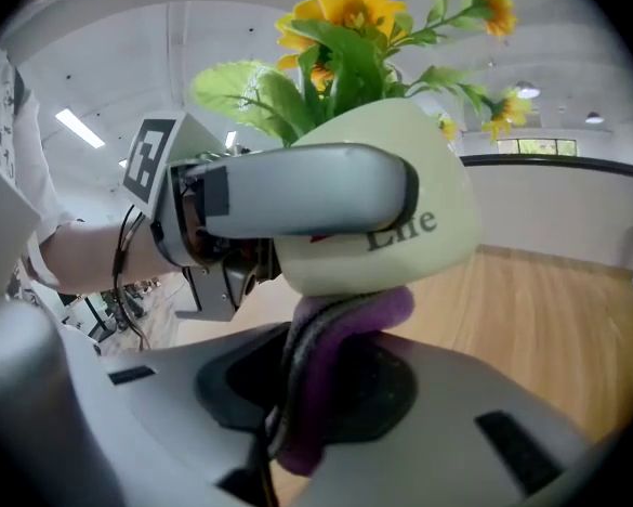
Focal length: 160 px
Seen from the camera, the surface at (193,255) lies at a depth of 92 mm.
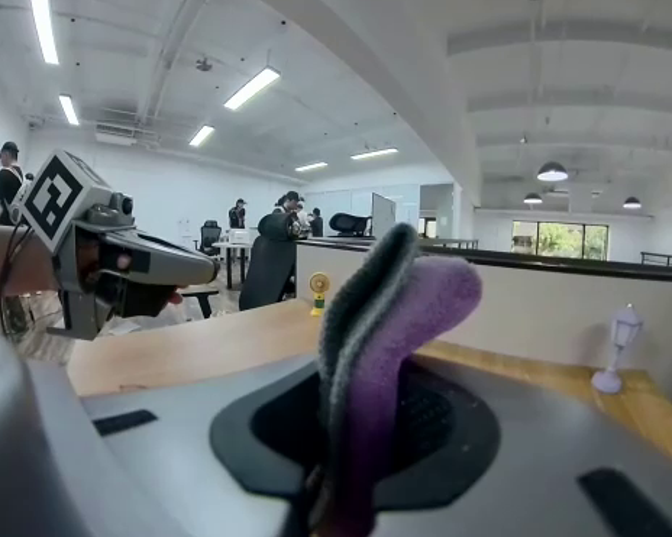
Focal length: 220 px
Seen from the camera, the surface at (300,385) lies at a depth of 78 mm.
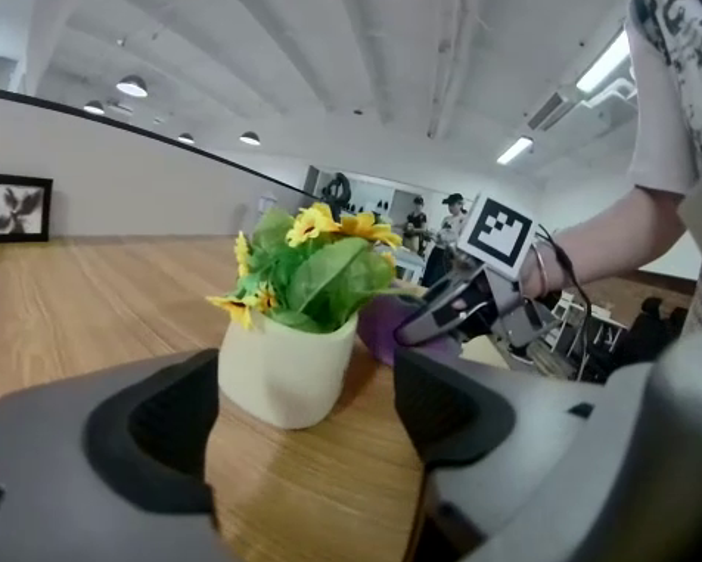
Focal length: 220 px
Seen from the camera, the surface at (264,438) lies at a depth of 133 mm.
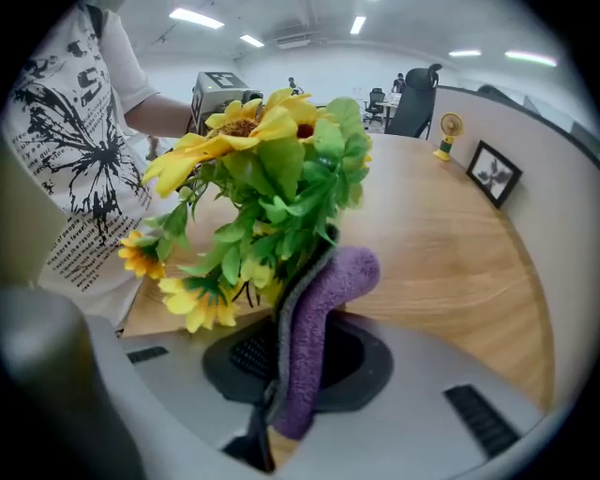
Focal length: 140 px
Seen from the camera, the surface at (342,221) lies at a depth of 199 mm.
